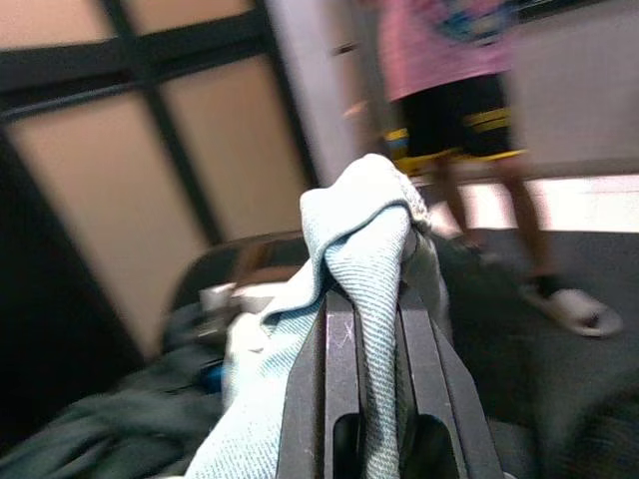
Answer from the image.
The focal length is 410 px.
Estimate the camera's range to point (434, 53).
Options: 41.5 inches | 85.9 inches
41.5 inches

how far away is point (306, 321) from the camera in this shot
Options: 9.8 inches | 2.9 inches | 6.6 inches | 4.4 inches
4.4 inches

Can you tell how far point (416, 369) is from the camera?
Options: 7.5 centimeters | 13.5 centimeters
7.5 centimeters

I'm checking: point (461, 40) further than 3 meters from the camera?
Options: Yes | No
No

